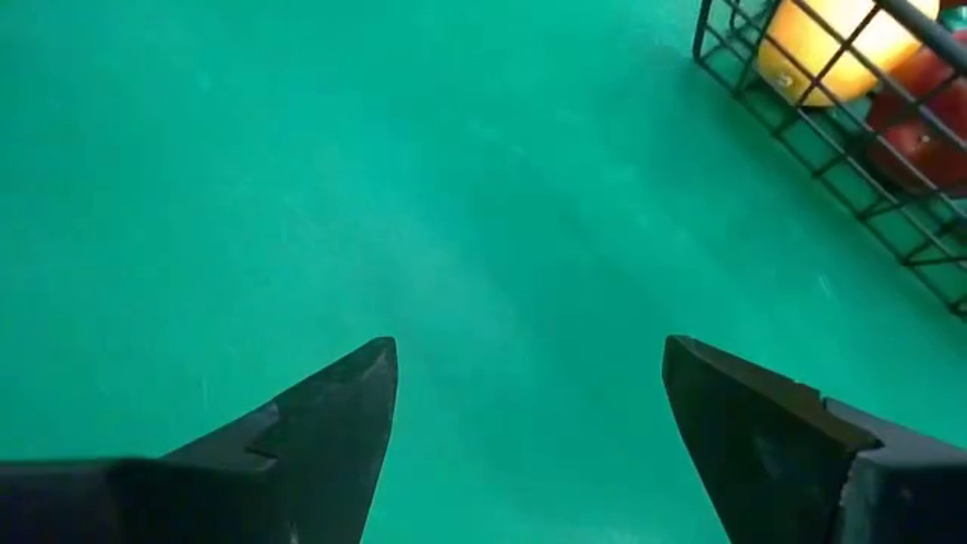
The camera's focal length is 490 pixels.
Prompt: How far across, left or right, is the red apple @ [925, 148] from the jaws? Give it in inches.
Response: About 7 inches to the right.

